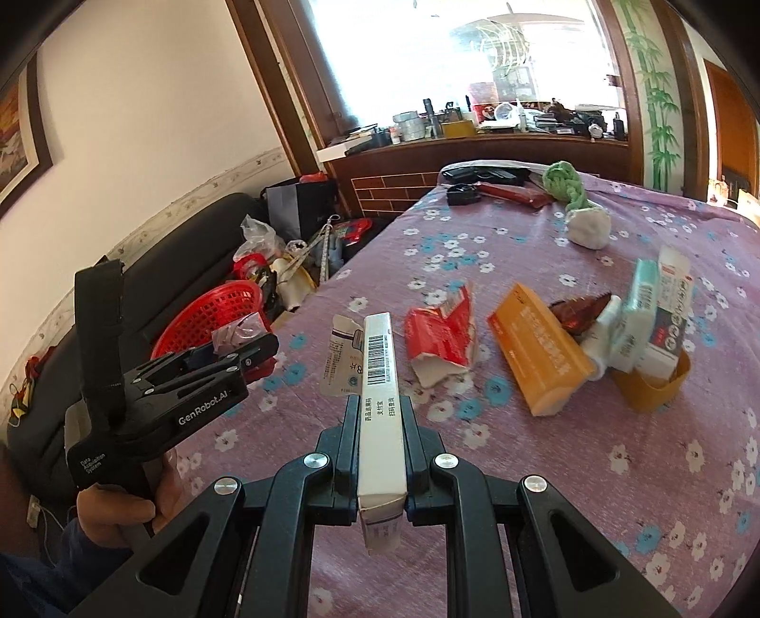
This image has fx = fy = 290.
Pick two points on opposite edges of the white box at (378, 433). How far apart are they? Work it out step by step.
Physical size ≈ 1.3 cm
Endpoints: (359, 433), (402, 433)
Apparent size = 402 − 359 = 43 px
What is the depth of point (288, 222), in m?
1.166
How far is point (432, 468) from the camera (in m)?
0.072
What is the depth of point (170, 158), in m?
1.001
